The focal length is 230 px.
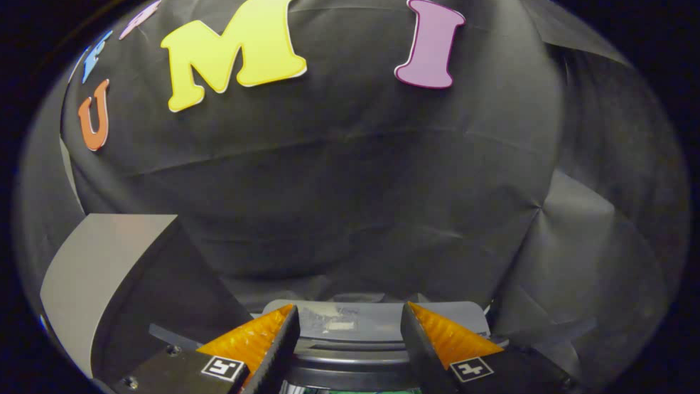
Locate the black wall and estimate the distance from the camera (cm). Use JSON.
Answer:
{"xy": [356, 195], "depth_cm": 51.2}

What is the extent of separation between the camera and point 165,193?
19.23 inches

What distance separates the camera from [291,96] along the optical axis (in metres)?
0.372

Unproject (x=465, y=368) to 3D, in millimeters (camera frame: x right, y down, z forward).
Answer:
(44, 73, 53)

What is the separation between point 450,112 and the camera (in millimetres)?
399

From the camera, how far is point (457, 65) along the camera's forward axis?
32.7 cm

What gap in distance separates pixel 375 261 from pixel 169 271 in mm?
541

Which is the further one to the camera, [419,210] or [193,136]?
[419,210]

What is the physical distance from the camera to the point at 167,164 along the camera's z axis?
0.437 metres

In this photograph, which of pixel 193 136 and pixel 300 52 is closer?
pixel 300 52

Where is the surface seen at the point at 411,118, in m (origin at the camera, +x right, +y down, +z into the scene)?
(0.118, -0.179, 0.413)

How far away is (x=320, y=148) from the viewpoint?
446 mm

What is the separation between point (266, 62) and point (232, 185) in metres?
0.324

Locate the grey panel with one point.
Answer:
(100, 274)

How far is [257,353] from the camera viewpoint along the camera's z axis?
73mm

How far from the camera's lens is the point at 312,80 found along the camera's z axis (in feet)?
1.161

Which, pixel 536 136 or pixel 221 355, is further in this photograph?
pixel 536 136

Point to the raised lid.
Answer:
(377, 320)

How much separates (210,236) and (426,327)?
666 mm

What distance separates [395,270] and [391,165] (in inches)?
14.50
